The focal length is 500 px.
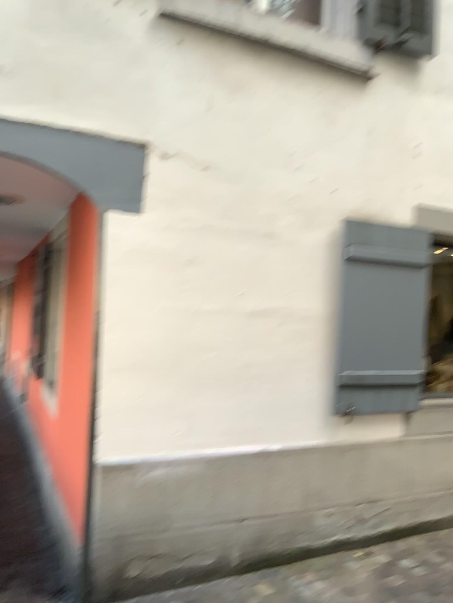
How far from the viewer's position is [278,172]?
3.00 meters

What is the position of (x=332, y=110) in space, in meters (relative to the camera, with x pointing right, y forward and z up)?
(0.66, 3.16, 1.19)

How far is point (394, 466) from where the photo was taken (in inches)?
132

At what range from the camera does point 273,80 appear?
117 inches

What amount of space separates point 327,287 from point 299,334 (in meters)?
0.36

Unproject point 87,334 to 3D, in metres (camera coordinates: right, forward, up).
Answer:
(-0.70, 2.52, -0.17)

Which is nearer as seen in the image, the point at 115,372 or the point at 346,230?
the point at 115,372

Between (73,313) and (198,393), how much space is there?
80 centimetres

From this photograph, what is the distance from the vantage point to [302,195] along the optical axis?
306 cm

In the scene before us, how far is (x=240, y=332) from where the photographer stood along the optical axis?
9.50 ft

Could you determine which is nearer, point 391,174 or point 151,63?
point 151,63

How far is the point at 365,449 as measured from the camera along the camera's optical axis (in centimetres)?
323

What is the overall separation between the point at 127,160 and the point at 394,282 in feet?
6.04

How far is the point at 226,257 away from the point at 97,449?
1.24m

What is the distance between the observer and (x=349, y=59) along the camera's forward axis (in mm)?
3162

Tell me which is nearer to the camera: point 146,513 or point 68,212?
point 146,513

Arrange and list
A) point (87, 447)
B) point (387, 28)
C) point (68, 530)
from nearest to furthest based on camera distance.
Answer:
point (87, 447) < point (68, 530) < point (387, 28)

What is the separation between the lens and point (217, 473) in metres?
2.79

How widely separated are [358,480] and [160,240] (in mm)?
1963

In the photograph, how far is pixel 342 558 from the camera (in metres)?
3.05

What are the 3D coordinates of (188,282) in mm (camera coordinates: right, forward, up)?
(-213, 2766, 94)

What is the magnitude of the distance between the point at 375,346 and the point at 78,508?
1.99 metres

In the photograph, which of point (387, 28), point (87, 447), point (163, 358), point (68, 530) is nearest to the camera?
point (87, 447)
